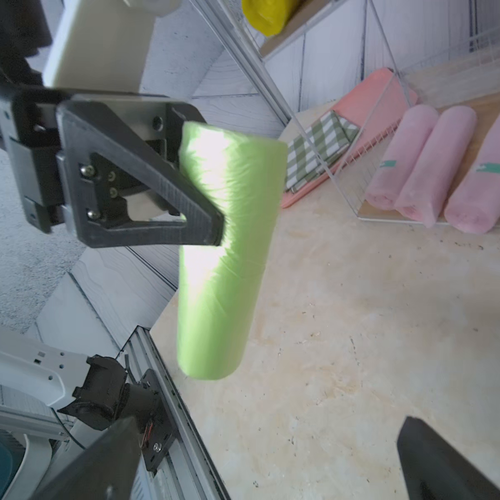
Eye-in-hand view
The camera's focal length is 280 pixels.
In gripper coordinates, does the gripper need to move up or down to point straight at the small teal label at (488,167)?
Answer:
Up
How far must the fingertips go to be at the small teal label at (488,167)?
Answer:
Around 29.0 cm
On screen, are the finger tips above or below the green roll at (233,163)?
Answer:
Below
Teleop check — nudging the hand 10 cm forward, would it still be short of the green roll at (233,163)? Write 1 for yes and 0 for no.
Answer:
0
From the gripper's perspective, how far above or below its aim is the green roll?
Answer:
Up 7.1 cm
